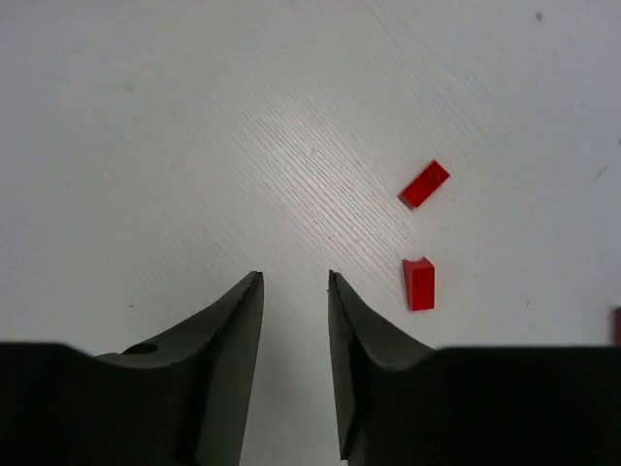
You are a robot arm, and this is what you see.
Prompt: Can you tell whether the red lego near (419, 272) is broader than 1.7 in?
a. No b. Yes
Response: a. No

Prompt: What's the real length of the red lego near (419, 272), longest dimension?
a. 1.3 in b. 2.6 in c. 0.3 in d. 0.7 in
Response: a. 1.3 in

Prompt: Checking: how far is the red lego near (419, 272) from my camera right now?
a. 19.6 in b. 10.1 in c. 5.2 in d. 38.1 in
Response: b. 10.1 in

